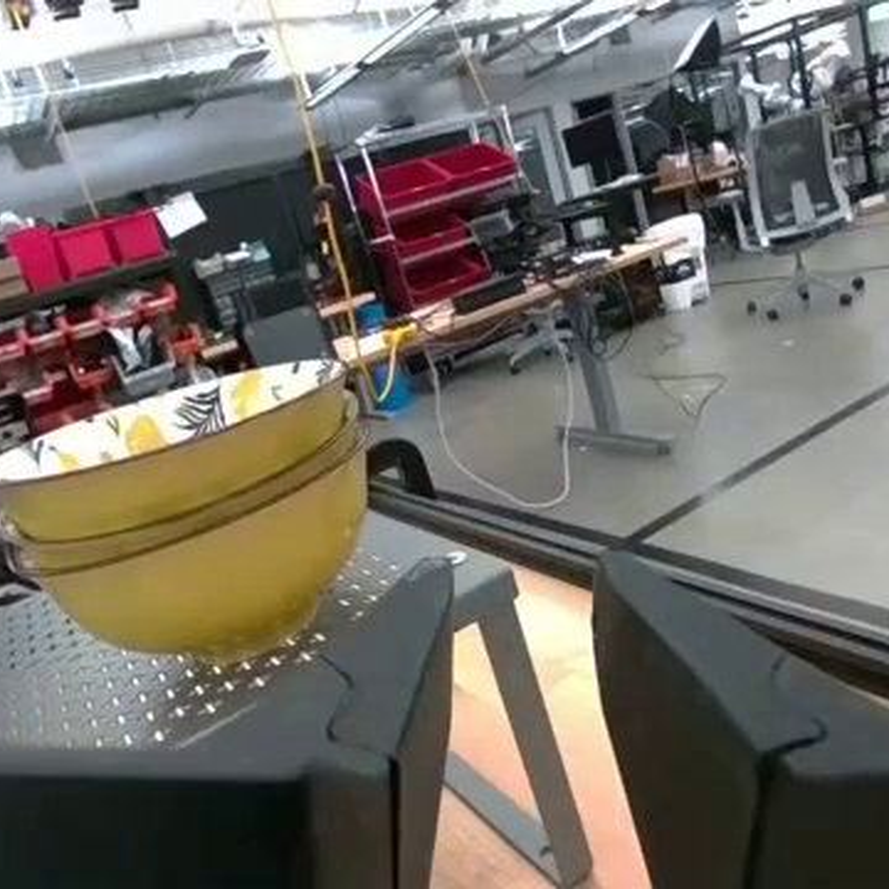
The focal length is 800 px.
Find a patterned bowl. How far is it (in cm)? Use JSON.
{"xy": [146, 460], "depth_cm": 20.6}
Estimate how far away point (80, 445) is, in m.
0.282
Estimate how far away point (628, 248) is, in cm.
307.6
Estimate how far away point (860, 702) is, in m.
0.065
